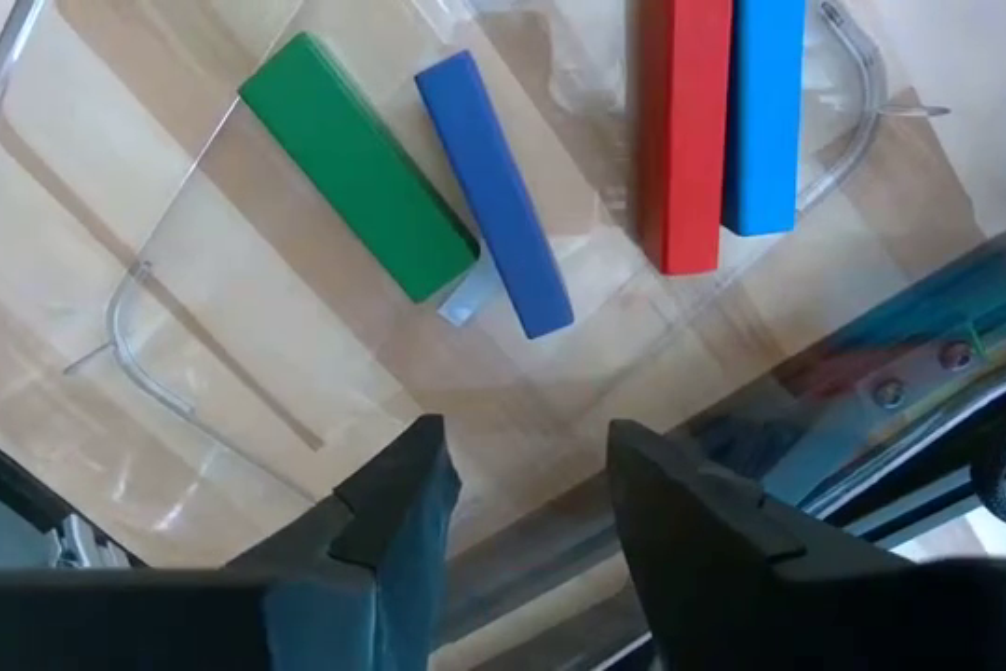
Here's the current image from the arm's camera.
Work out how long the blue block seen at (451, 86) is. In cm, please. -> 7.5
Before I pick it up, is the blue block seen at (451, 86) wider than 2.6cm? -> no
